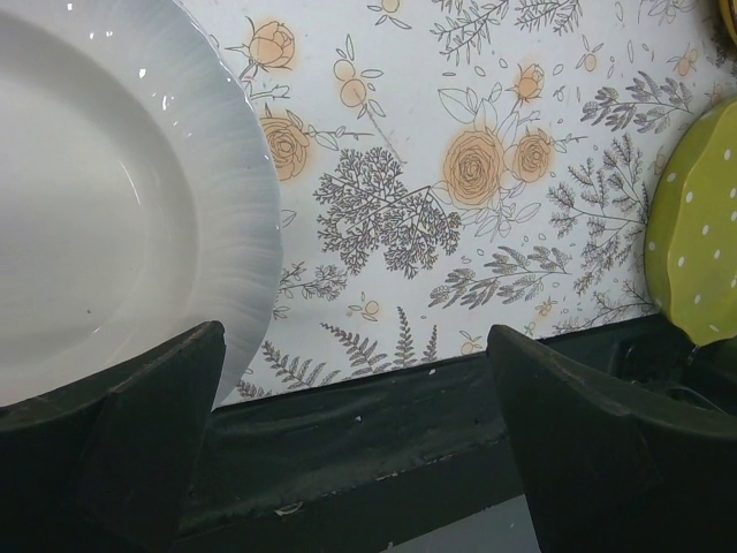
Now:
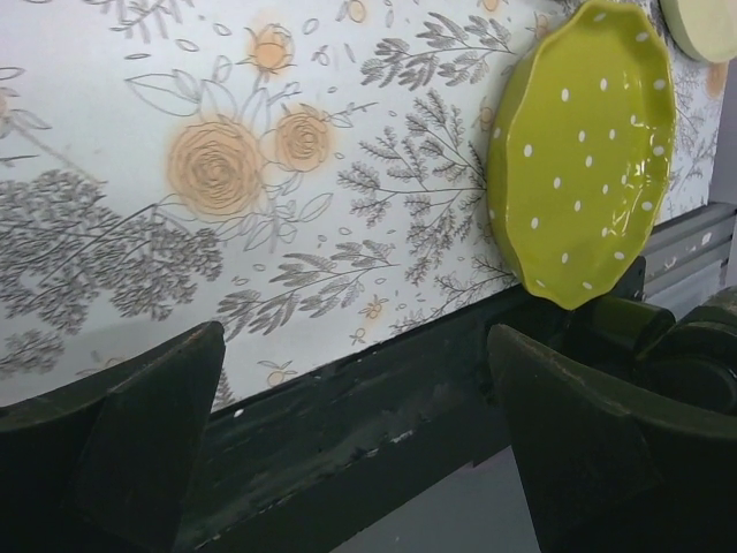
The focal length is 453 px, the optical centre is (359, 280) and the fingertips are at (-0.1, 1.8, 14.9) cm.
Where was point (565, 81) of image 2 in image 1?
[730, 142]
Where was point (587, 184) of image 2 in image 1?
[728, 237]
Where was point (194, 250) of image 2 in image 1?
[443, 228]
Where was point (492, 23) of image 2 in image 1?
[680, 86]
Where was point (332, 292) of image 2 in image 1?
[521, 285]
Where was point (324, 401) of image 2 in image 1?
[491, 379]
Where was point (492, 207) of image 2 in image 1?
[653, 240]
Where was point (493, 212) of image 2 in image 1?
[653, 244]
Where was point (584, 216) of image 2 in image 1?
[720, 264]
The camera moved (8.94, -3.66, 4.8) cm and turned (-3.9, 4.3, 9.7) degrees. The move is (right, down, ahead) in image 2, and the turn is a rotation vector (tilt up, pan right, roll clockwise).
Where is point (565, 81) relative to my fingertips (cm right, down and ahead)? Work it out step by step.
Same point in image 1: (730, 142)
Lens distortion: small
Corrected for the turn = (730, 142) rotated by (3.9, -4.3, -9.7) degrees = (656, 60)
Disparity in x = 656 - 565 = 91 px
Pixels from centre = 656 - 359 = 297 px
Depth = (focal length * move right - pixels from centre * move ahead) / disparity = (453 * 8.94 - 297 * 4.8) / 91 = (4049.82 - 1425.6) / 91 = 2624.22 / 91 = 28.8 cm
Right of the camera ~ 13.3 cm
Down from the camera ~ -12.8 cm
From the fingertips = (right, down, depth) - fingertips = (13.3, -12.8, 28.8) - (-0.1, 1.8, 14.9) = (13.4, -14.6, 13.9) cm
Is that point where the fingertips would close? no
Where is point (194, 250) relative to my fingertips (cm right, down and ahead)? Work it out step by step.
Same point in image 1: (443, 228)
Lens distortion: small
Corrected for the turn = (443, 228) rotated by (3.9, -4.3, -9.7) degrees = (397, 187)
Disparity in x = 397 - 194 = 203 px
Pixels from centre = 397 - 359 = 38 px
Depth = (focal length * move right - pixels from centre * move ahead) / disparity = (453 * 8.94 - 38 * 4.8) / 203 = (4049.82 - 182.4) / 203 = 3867.42 / 203 = 19.1 cm
Right of the camera = (x - centre x) * depth / focal length = (194 - 359) * 19.1 / 453 = -7.0 cm
Down from the camera = (y - centre y) * depth / focal length = (250 - 280) * 19.1 / 453 = -1.3 cm
From the fingertips = (right, down, depth) - fingertips = (-7.0, -1.3, 19.1) - (-0.1, 1.8, 14.9) = (-6.9, -3.1, 4.2) cm
Is that point where the fingertips would close? no
